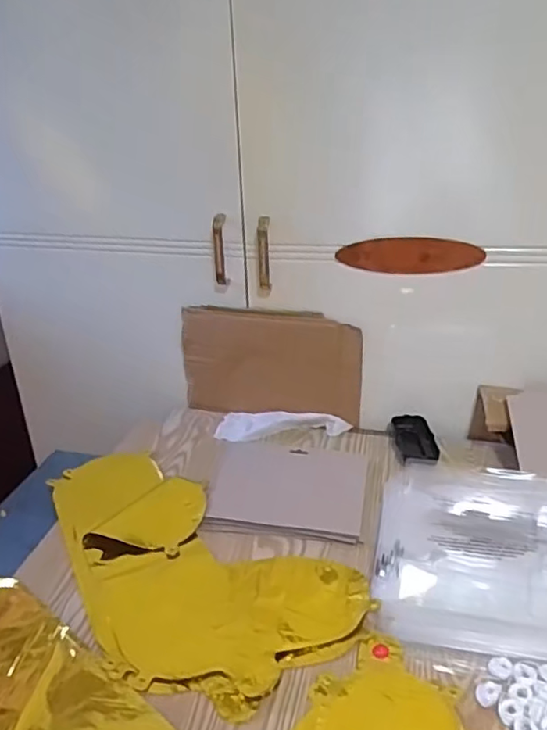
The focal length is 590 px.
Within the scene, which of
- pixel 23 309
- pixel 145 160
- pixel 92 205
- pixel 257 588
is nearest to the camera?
pixel 257 588

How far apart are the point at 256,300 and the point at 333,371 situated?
0.159 metres

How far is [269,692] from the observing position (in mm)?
518

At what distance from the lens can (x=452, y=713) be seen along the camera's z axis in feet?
1.621

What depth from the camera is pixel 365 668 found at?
538 mm

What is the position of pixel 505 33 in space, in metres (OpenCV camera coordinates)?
(0.265, -0.377, 0.668)

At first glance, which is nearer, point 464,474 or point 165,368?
point 464,474

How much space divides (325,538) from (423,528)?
0.115 m

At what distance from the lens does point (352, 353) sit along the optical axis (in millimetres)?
879

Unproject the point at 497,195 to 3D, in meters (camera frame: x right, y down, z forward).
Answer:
(0.287, -0.217, 0.752)

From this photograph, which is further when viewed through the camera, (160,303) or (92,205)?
(160,303)

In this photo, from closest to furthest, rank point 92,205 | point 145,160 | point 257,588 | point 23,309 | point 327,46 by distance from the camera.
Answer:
point 257,588 → point 327,46 → point 23,309 → point 92,205 → point 145,160

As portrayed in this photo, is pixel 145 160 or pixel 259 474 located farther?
pixel 145 160

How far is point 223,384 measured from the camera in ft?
3.089

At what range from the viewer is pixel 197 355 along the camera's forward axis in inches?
36.80

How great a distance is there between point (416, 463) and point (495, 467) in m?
0.104

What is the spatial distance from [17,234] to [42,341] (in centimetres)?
21.3

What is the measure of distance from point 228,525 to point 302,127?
0.517 m

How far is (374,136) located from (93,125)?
2.539 feet

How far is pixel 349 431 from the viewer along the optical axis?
0.909 meters

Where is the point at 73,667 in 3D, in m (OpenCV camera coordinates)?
(-0.185, 0.281, 0.543)

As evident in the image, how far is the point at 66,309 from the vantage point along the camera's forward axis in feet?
4.028

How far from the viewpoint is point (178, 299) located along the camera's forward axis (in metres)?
1.481
